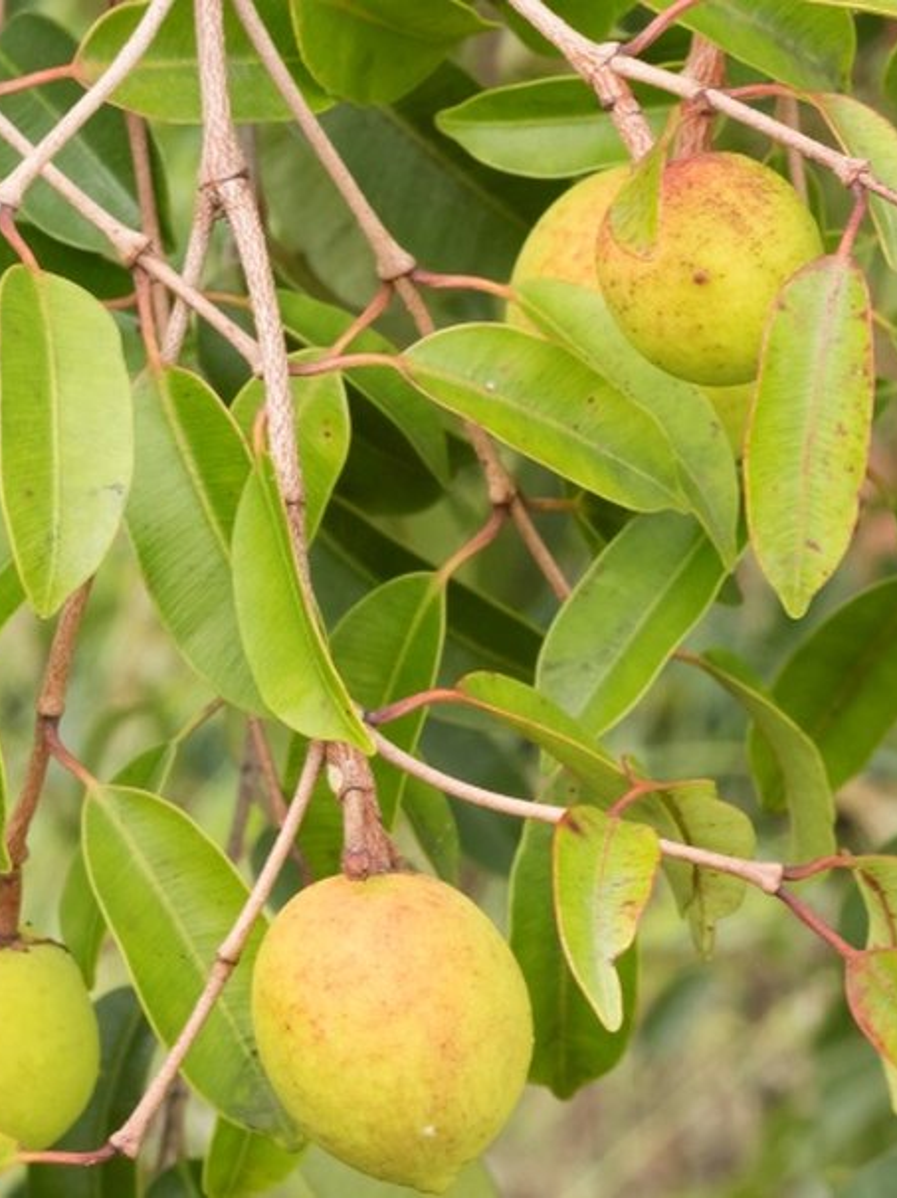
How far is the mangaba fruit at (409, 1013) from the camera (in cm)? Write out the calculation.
Edge pixels: (391, 870), (393, 1185)
True span: about 3.9 cm
Span in pixels = sqrt((393 - 391)^2 + (1185 - 870)^2) = 315 px
Focal length: about 8000 px
Depth = focal length * true span / span in pixels = 8000 * 3.9 / 315 = 99.0 cm
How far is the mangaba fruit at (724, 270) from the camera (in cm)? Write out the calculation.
Edge pixels: (760, 162), (648, 362)
True span: about 2.9 cm
Span in pixels = sqrt((760 - 648)^2 + (362 - 162)^2) = 229 px
Depth = focal length * true span / span in pixels = 8000 * 2.9 / 229 = 101.3 cm
